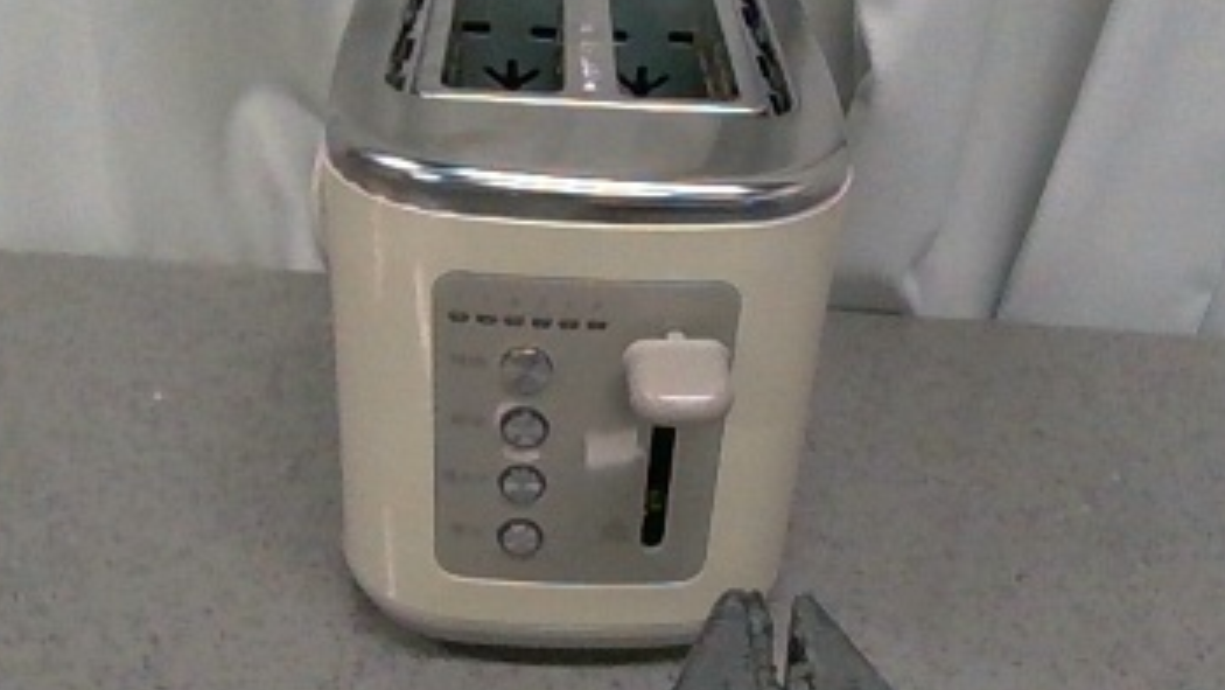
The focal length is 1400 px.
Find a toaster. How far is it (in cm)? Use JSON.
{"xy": [586, 169], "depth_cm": 36.9}
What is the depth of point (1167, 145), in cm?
61.7
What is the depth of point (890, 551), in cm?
53.4
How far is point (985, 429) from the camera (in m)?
0.611
